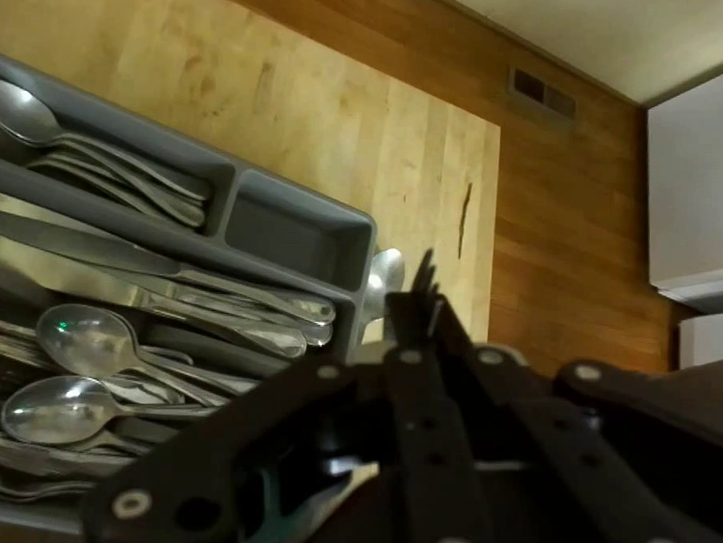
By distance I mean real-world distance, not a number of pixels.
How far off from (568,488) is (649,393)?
0.140 ft

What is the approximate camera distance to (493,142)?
2.063 ft

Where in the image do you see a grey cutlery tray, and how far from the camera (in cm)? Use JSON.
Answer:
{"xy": [302, 232], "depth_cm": 47.8}

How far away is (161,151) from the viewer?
40.8 centimetres

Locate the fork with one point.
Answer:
(425, 275)

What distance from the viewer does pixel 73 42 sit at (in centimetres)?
43.1

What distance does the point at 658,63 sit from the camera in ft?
7.09

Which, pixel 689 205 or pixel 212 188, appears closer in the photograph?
pixel 212 188

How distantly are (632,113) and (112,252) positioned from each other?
7.924ft

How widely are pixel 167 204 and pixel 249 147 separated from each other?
0.339 feet

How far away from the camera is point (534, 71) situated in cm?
216.8

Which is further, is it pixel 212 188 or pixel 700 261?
pixel 700 261

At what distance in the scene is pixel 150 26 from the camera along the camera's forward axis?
1.532 feet

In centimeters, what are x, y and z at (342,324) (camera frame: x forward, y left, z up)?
(43.8, 1.5, -4.0)

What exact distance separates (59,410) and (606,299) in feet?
6.34

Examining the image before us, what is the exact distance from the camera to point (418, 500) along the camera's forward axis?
7.8 centimetres

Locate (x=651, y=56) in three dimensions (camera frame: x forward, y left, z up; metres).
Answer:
(2.142, -0.996, 0.745)

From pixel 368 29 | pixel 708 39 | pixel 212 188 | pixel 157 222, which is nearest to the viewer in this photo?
pixel 157 222

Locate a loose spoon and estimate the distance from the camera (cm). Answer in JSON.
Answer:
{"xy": [383, 278], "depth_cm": 49.1}

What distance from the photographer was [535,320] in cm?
181.6
